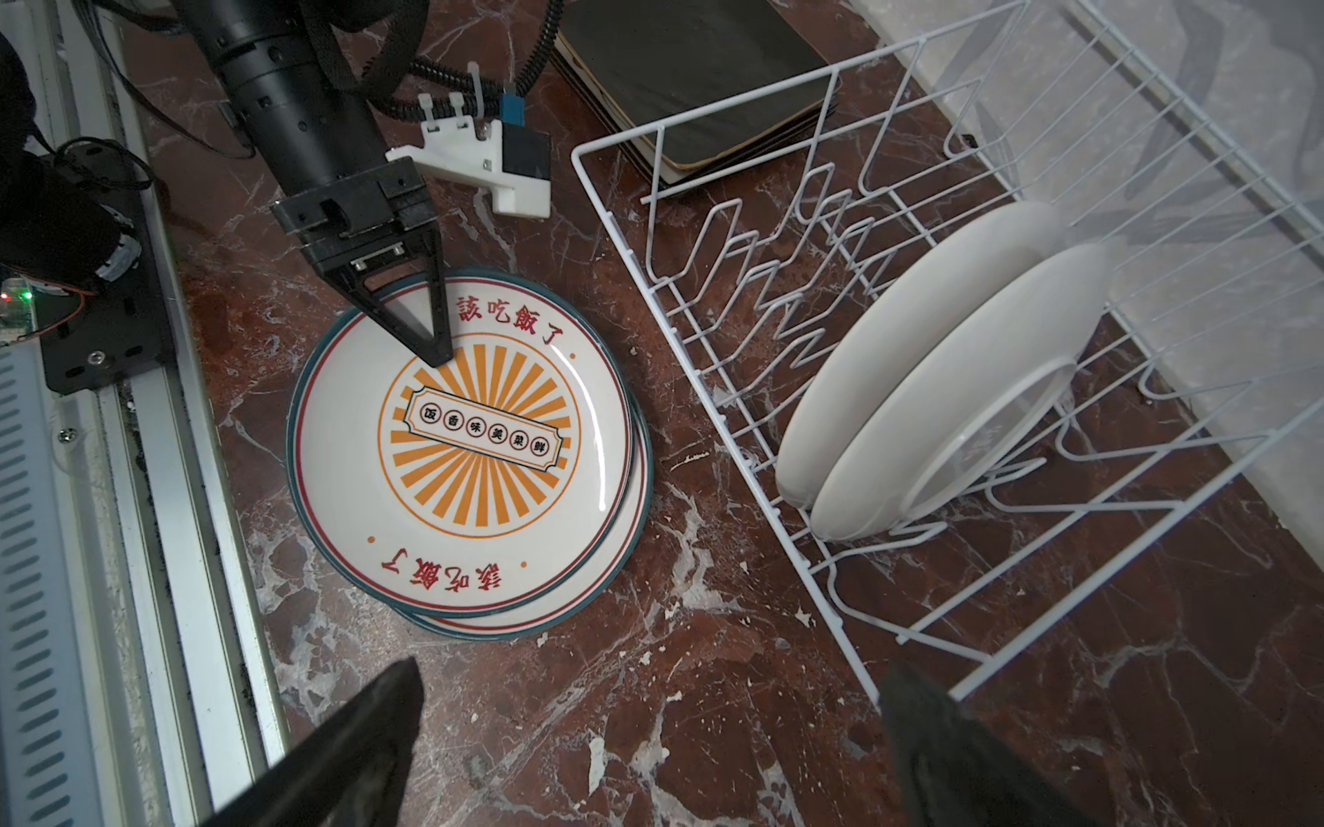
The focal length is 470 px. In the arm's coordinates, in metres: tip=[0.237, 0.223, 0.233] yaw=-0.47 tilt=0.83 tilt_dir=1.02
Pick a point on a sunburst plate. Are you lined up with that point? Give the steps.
Sunburst plate: pixel (476, 443)
Going straight down, the gripper lands at: (608, 629)
Offset right in the image ≈ -0.092 m
Offset up in the image ≈ 0.110 m
Image right, in the arm's axes = (cos(yaw), sin(yaw)) = (cos(-0.47), sin(-0.47)) = (0.892, -0.453)
Image up, in the arm's axes = (-sin(yaw), cos(yaw)) = (0.453, 0.892)
Move = offset right × image right + offset up × image up = -0.092 × (0.892, -0.453) + 0.110 × (0.453, 0.892) = (-0.032, 0.140) m
Goal = tip + move = (0.237, 0.223) + (-0.032, 0.140) = (0.205, 0.363) m
Length of the move = √((-0.032)² + 0.140²) = 0.144 m
Lined up (within 0.02 m)? 0.144 ≥ 0.02, so no
